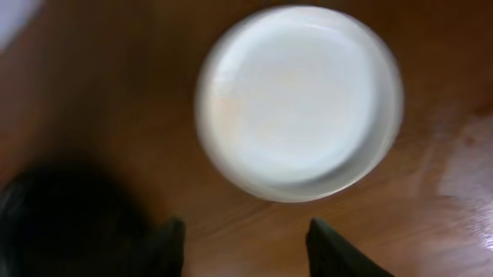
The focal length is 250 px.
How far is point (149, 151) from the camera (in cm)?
33.4
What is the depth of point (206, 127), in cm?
30.3
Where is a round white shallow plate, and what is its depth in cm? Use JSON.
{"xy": [298, 104], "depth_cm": 26.5}
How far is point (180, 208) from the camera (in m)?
0.329
